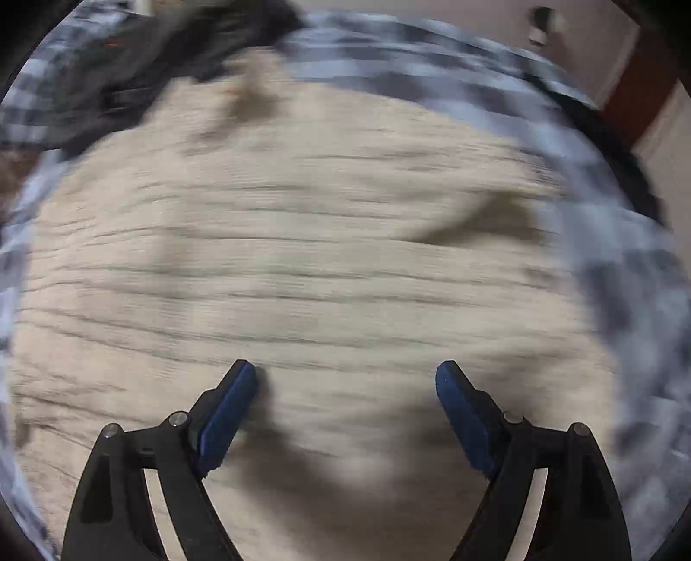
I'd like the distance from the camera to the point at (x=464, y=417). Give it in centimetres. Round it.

Estimated at 9 centimetres.

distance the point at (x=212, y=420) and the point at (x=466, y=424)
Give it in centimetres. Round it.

Roughly 9 centimetres in a straight line.

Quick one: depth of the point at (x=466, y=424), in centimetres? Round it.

That's 8 centimetres.

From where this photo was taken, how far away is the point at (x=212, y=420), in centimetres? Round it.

Estimated at 7 centimetres.

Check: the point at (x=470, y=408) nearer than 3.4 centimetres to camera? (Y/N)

N.

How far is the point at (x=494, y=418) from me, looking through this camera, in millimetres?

74 millimetres.

